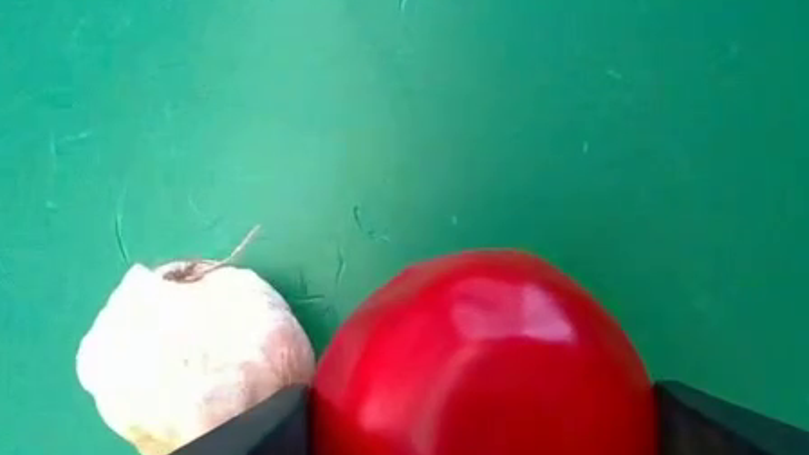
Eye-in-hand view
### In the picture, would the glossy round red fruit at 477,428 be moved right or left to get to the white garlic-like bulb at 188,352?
left

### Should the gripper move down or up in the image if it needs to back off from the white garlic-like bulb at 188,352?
down

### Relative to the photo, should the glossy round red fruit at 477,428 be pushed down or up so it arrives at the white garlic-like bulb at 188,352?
up

